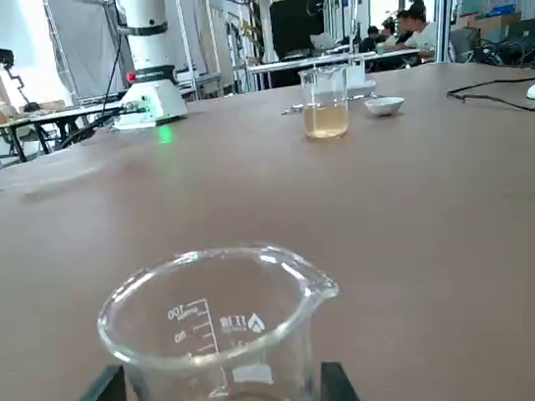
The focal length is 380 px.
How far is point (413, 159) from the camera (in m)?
0.429
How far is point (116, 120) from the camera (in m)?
1.125
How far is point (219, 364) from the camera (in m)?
0.114
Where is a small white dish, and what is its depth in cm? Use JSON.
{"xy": [388, 105], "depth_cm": 66.8}
